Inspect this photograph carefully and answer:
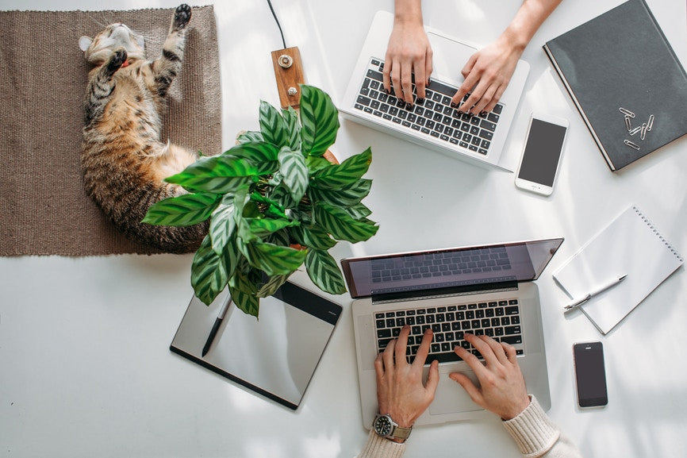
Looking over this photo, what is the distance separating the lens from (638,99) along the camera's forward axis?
41.6 inches

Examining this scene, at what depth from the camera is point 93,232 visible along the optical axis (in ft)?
3.66

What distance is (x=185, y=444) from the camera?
1074 mm

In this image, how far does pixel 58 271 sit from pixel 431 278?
0.87 m

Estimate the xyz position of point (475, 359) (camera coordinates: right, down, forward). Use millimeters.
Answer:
(293, 290, 1037)

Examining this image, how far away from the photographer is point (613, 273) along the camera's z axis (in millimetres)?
1073

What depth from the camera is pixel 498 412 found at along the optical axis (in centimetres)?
102

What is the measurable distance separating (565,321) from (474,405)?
284mm

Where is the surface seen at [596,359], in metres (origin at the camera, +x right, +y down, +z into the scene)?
(0.58, 0.30, 1.06)

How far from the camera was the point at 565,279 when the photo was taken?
3.53 ft

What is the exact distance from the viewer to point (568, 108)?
1085 millimetres

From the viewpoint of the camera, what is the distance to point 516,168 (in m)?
1.08

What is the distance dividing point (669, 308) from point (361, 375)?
0.73m

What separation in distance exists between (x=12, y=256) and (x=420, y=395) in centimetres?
101

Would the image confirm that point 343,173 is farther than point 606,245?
No

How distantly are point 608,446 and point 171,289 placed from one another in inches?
41.8

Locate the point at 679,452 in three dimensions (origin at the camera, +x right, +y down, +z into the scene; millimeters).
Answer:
(760, 506, 1058)

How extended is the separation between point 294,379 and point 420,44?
79 cm

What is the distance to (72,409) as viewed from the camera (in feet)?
3.55

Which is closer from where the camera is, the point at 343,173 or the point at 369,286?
the point at 343,173
